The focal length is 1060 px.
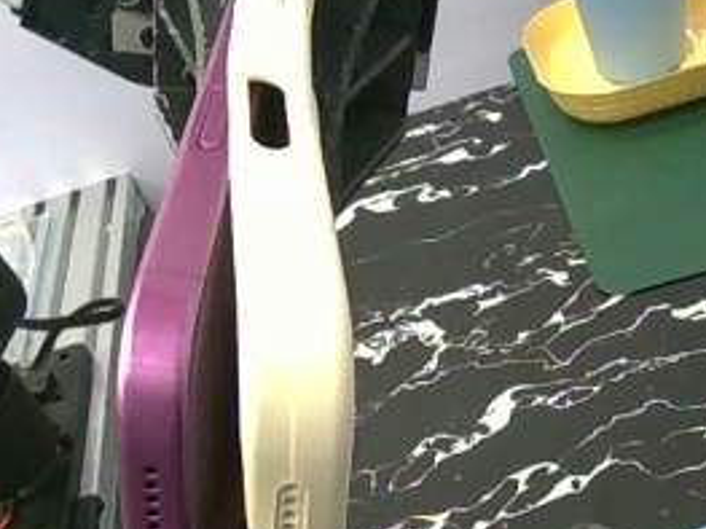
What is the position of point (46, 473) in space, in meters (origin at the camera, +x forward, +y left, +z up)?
(0.566, 0.163, -0.113)

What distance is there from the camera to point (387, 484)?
0.502 m

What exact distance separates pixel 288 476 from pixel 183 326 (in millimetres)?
19

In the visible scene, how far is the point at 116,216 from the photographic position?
2.597 ft

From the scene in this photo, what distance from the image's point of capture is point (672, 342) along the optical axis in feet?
1.693

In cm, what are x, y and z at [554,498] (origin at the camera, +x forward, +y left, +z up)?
(46.2, -9.1, -10.5)

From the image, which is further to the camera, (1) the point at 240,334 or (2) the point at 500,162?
(2) the point at 500,162

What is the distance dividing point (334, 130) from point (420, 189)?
48.8cm

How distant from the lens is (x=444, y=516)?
47.4 cm

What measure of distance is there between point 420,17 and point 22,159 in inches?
24.92

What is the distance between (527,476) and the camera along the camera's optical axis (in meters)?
0.477

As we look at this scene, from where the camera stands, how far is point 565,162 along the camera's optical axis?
664 millimetres

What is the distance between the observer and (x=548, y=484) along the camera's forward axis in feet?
1.540

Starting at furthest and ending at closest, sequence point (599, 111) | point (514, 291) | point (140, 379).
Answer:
point (599, 111), point (514, 291), point (140, 379)

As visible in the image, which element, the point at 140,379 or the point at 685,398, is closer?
the point at 140,379

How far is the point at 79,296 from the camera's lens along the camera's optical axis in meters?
0.721

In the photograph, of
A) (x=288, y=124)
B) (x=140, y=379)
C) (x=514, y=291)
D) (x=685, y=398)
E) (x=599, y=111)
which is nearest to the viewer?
(x=140, y=379)

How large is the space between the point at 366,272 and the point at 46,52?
305mm

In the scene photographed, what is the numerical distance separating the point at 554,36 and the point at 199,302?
665 mm

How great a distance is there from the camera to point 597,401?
500 millimetres

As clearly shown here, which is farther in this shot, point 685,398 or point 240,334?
point 685,398

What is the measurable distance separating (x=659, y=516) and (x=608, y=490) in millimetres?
28

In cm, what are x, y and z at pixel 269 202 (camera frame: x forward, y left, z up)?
(12.2, 0.9, 0.7)
